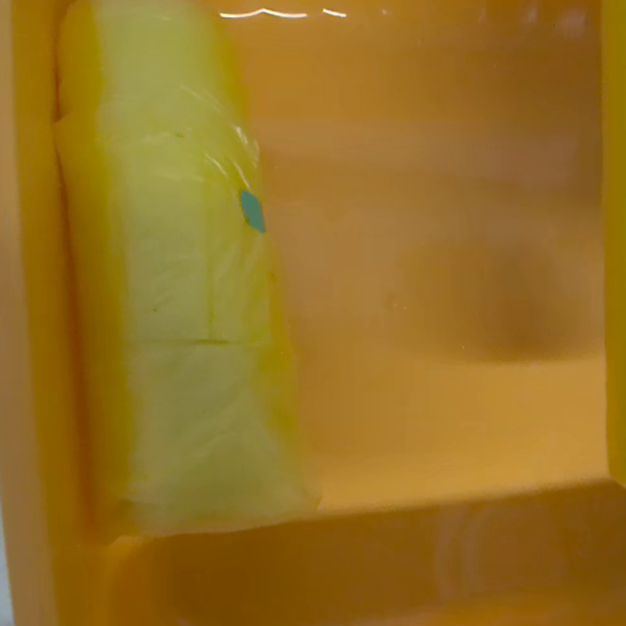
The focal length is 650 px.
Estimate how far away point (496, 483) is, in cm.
22.2
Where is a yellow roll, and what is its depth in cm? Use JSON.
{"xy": [182, 324], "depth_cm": 15.7}
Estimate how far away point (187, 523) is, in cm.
15.1
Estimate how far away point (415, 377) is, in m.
0.22
